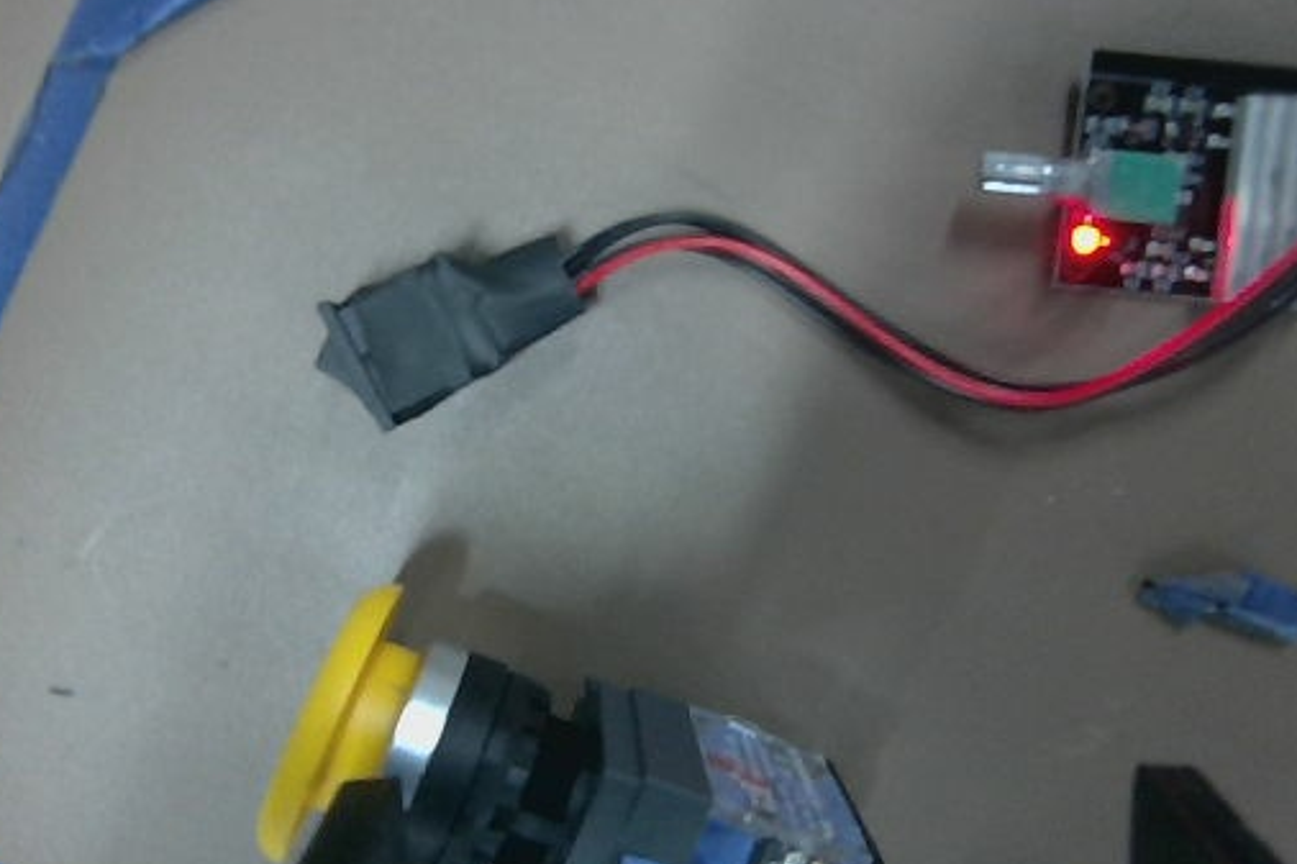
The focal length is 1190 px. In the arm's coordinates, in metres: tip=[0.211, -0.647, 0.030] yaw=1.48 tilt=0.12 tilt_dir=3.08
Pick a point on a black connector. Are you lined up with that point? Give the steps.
Black connector: at (421, 332)
Where the gripper would land: (758, 800)
Offset right in the picture ~ -0.047 m
Offset up in the picture ~ 0.065 m
Picture right, in the arm's axes = (cos(yaw), sin(yaw)) = (cos(1.48), sin(1.48)) = (0.091, 0.996)
Picture up, in the arm's axes = (-sin(yaw), cos(yaw)) = (-0.996, 0.091)
Move = offset right * picture right + offset up * picture up = -0.047 * (0.091, 0.996) + 0.065 * (-0.996, 0.091) = (-0.069, -0.041) m
Target = tip + move = (0.211, -0.647) + (-0.069, -0.041) = (0.142, -0.688) m
Length of the move = sqrt((-0.069)**2 + (-0.041)**2) = 0.080 m
Lined up (within 0.02 m)? 0.080 >= 0.02, so no
